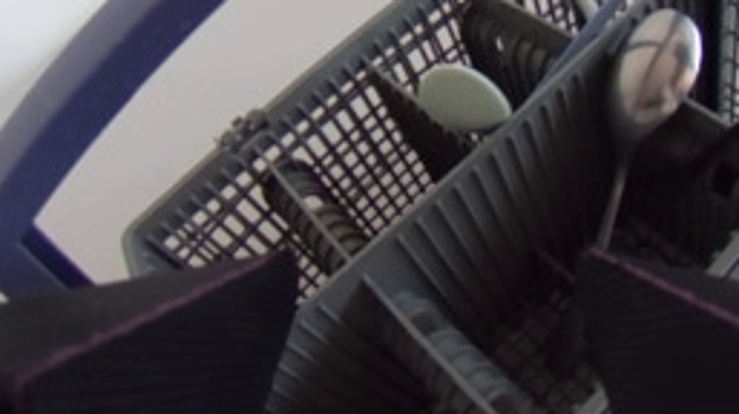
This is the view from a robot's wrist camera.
The distance from the camera to pixel [481, 346] comes out to 235 millimetres.
Relative to pixel [248, 326], pixel [680, 47] is further back by 73 millimetres.
The depth at pixel [326, 18] is 436 millimetres.
